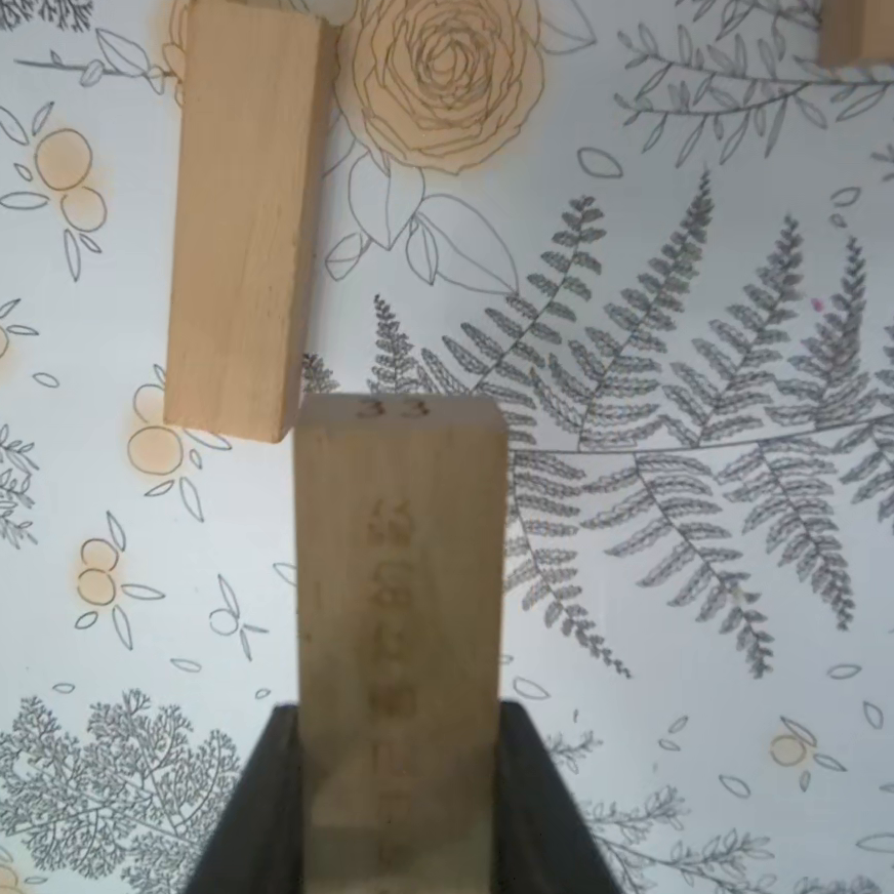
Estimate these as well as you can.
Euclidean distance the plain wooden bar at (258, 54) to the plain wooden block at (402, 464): 3.2 in
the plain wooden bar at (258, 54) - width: 1.1 in
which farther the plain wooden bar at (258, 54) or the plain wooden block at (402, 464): the plain wooden bar
